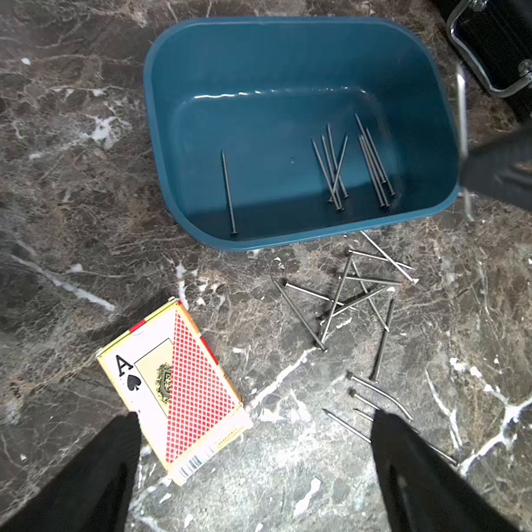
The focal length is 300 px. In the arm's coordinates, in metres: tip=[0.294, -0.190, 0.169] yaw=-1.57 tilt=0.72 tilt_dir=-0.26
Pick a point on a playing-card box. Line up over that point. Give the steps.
Playing-card box: at (162, 368)
Spot straight below the gripper: (218, 372)
Error right in the picture ≈ -0.040 m
Error up in the picture ≈ 0.004 m
Picture right, in the arm's axes = (cos(yaw), sin(yaw)) = (cos(-1.57), sin(-1.57)) = (0.001, -1.000)
Picture up, in the arm's axes = (-sin(yaw), cos(yaw)) = (1.000, 0.001)
Move = error right × picture right + error up × picture up = -0.040 × (0.001, -1.000) + 0.004 × (1.000, 0.001) = (0.004, 0.040) m
Target = tip + move = (0.294, -0.190) + (0.004, 0.040) = (0.298, -0.150) m
Distance to move = √(0.004² + 0.040²) = 0.040 m
Lined up before the move (within 0.02 m)? 0.040 ≥ 0.02, so no
